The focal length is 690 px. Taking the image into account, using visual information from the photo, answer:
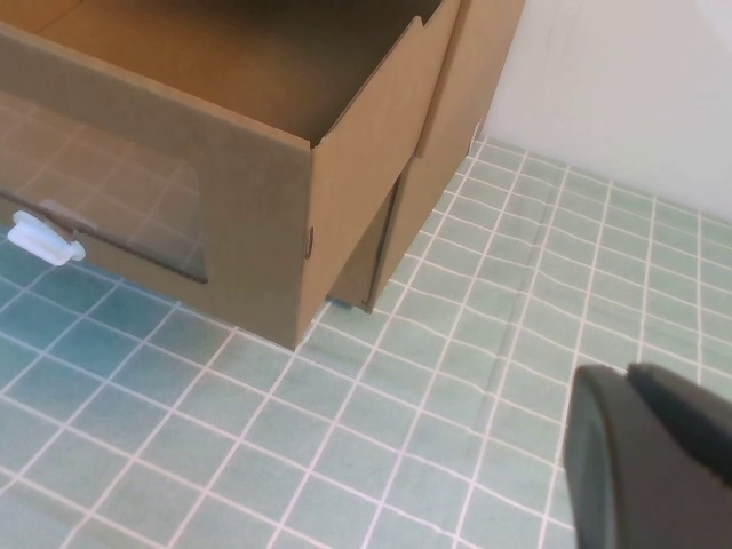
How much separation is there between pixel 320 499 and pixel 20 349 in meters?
0.220

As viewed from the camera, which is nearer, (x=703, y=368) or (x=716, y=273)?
(x=703, y=368)

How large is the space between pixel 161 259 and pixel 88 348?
0.180 meters

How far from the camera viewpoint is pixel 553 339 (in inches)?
21.61

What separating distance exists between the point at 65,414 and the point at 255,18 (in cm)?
31.2

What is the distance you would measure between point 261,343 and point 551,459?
0.213 m

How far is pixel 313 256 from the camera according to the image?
28.7cm

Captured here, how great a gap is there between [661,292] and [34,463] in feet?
1.693

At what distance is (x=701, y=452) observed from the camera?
75 mm

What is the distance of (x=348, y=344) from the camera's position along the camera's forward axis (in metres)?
0.506

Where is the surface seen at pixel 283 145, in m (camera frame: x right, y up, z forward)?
(-0.025, 0.046, 0.233)

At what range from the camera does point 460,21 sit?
370 millimetres

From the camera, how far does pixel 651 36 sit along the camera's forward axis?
25.86 inches

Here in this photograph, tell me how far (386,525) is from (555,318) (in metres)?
0.247

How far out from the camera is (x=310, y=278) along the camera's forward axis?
0.977ft

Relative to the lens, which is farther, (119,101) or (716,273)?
(716,273)

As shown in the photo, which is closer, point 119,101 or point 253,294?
point 119,101

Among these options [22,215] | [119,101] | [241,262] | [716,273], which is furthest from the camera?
[716,273]

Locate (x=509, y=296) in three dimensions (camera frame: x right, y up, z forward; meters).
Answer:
(0.128, -0.012, 0.578)

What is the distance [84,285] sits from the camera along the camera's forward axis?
0.507 metres

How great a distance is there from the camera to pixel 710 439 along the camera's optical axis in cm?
8.2

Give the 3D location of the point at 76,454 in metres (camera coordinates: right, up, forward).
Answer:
(-0.163, -0.100, 0.404)

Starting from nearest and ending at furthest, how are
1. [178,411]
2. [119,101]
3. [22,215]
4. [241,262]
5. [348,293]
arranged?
[119,101] → [241,262] → [22,215] → [178,411] → [348,293]
